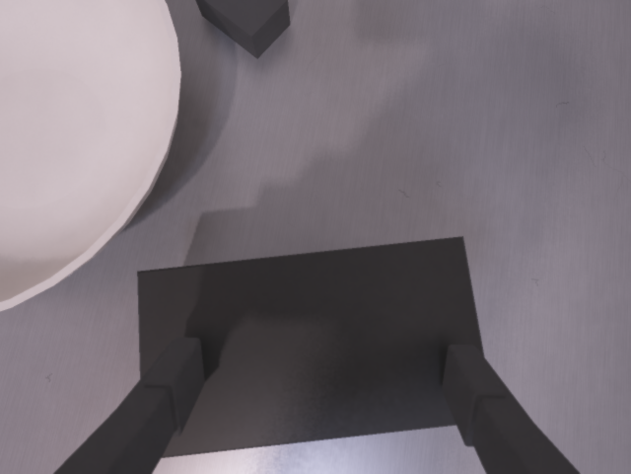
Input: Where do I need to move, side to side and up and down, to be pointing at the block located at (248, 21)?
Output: Move 1.5 inches left and 4.7 inches up to align with the block located at (248, 21).
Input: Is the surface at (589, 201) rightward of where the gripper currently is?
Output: Yes.
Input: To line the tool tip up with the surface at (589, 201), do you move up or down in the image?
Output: Move the hand up.
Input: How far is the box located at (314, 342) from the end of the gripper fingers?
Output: That's about 0.3 inches.
